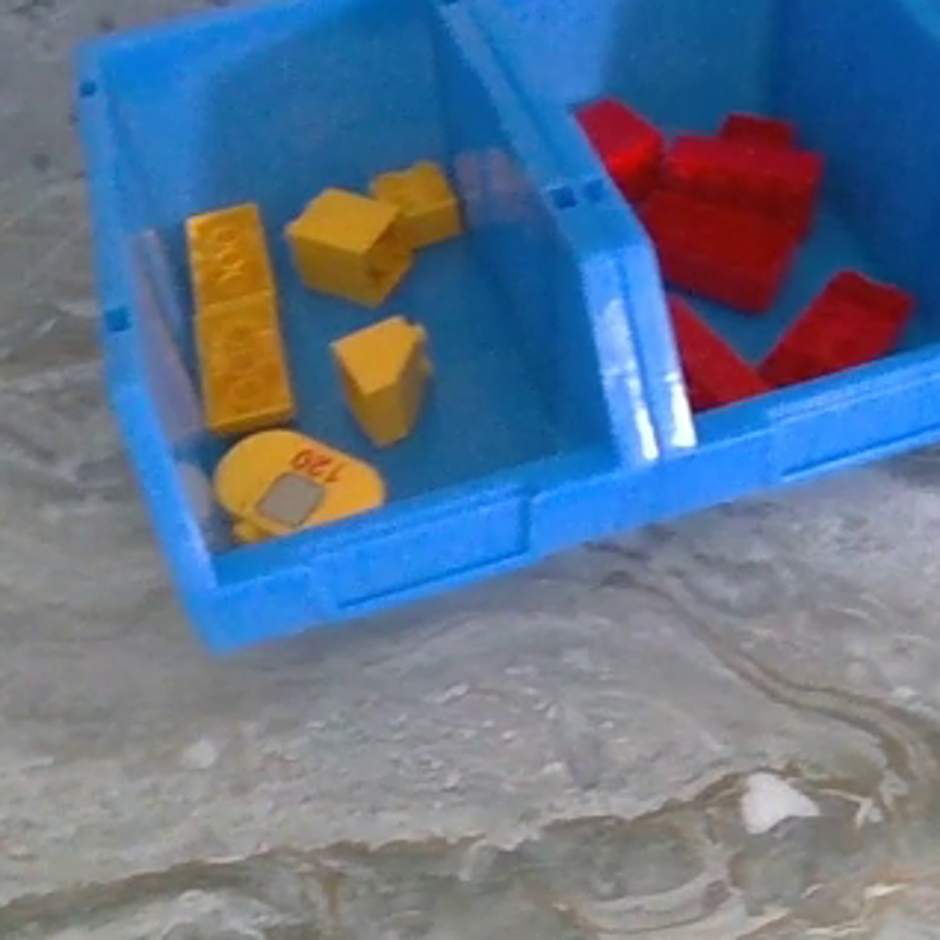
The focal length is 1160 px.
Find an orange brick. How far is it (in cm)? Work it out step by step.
Position in the image: (243, 320)
Edges: (195, 324), (278, 315)
Size in the image = sqrt((278 - 195)^2 + (324 - 315)^2) = 83 px
Physical size: about 3.4 cm
Distance = focal length * physical size / size in the image = 1160 * 3.4 / 83 = 47.5 cm
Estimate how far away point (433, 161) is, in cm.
52.2
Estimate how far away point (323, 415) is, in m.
0.46
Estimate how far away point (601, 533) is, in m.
0.38
